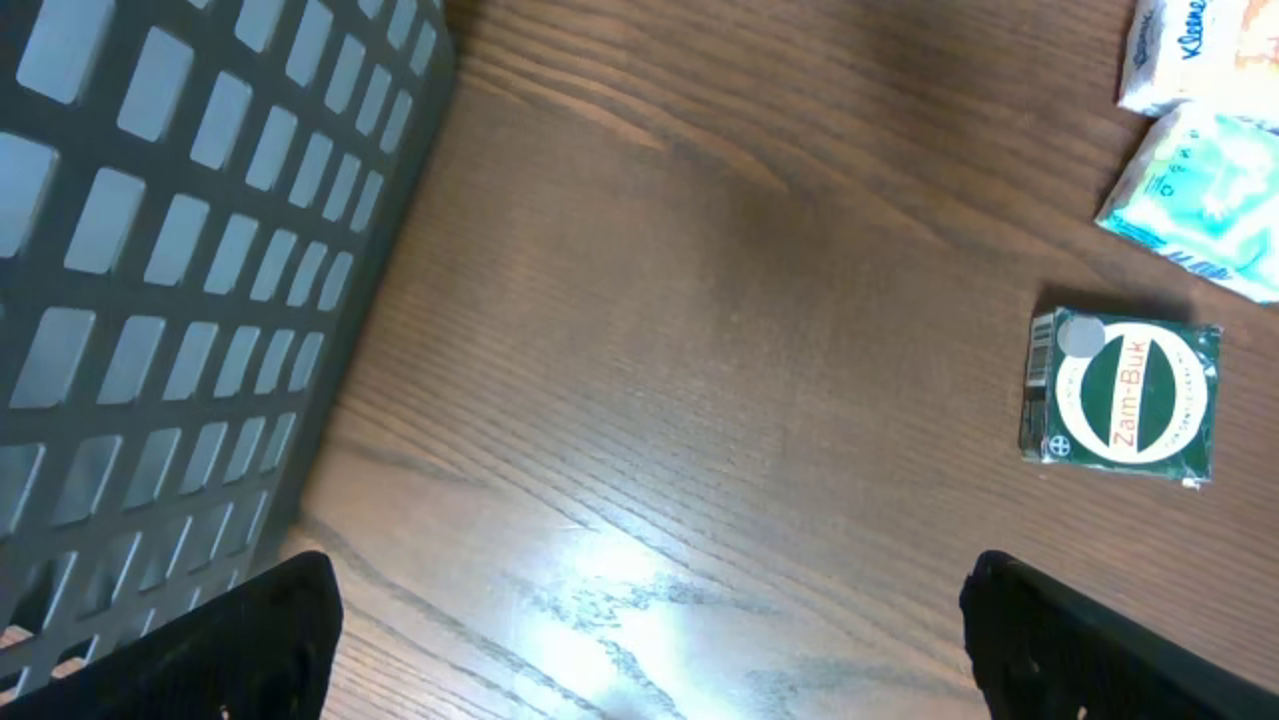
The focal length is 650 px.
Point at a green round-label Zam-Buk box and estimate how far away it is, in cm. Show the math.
Position in the image: (1122, 371)
Edge pixels: (1112, 469), (1131, 318)
Size in pixels = sqrt((1131 - 1112)^2 + (469 - 318)^2) = 152 px
Actual size: about 6.1 cm
Distance = focal length * actual size / size in pixels = 650 * 6.1 / 152 = 26.1 cm
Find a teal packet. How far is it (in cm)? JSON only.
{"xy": [1192, 207], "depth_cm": 25.3}
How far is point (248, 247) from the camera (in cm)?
20.8
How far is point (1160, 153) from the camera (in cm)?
25.7
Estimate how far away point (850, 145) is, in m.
0.30
